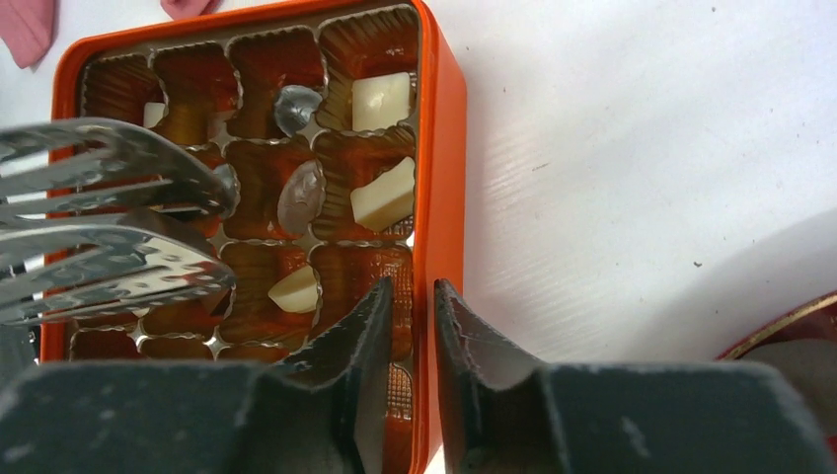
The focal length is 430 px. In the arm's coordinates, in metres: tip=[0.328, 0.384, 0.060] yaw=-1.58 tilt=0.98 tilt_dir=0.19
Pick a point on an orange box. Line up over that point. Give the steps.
Orange box: pixel (109, 81)
Going straight down, the gripper lands at: (411, 286)
Error right in the picture ≈ -0.163 m
Error up in the picture ≈ 0.099 m
Picture right, in the arm's axes = (cos(yaw), sin(yaw)) = (cos(-1.58), sin(-1.58)) = (-0.009, -1.000)
Picture up, in the arm's axes = (-sin(yaw), cos(yaw)) = (1.000, -0.009)
Move = error right × picture right + error up × picture up = -0.163 × (-0.009, -1.000) + 0.099 × (1.000, -0.009) = (0.100, 0.162) m
Target = tip + move = (0.328, 0.384) + (0.100, 0.162) = (0.428, 0.546) m
Distance to move = √(0.100² + 0.162²) = 0.190 m
Already lined up (within 0.02 m)? 0.190 ≥ 0.02, so no
